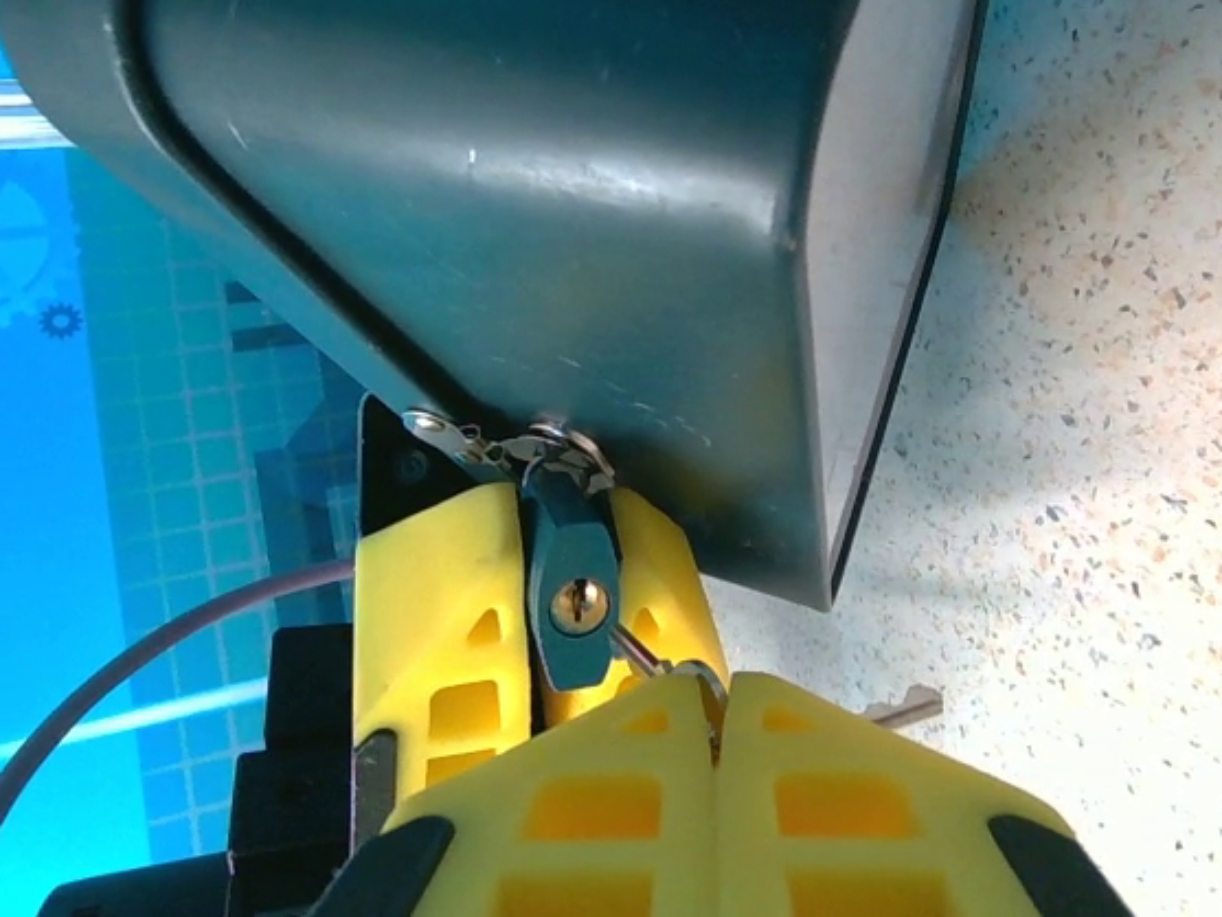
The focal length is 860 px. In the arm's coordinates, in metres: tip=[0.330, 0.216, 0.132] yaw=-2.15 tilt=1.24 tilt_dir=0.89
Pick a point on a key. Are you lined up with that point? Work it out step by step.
Key: at (641, 648)
Spot straight below the gripper: right of the image
Offset right in the image ≈ -0.035 m
Offset up in the image ≈ -0.014 m
Image right, in the arm's axes = (cos(yaw), sin(yaw)) = (cos(-2.15), sin(-2.15)) = (-0.547, -0.837)
Image up, in the arm's axes = (-sin(yaw), cos(yaw)) = (0.837, -0.547)
Move = offset right × image right + offset up × image up = -0.035 × (-0.547, -0.837) + (-0.014) × (0.837, -0.547) = (0.007, 0.037) m
Target = tip + move = (0.330, 0.216) + (0.007, 0.037) = (0.337, 0.253) m
Length of the move = √(0.007² + 0.037²) = 0.038 m
Lined up (within 0.02 m)? 0.038 ≥ 0.02, so no
